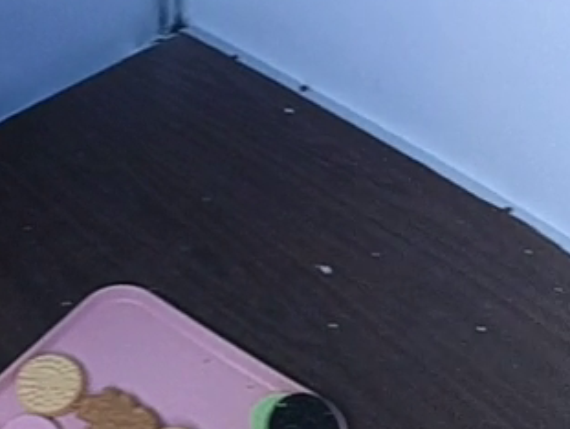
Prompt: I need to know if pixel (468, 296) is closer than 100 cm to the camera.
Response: Yes

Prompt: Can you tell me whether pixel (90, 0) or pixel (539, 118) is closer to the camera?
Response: Pixel (539, 118)

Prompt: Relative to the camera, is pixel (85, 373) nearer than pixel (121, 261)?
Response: Yes

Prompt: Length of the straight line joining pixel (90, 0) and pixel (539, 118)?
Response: 51.4 cm

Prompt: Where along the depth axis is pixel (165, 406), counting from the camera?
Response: 41.3 cm

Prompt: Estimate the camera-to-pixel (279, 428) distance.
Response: 39.1 cm

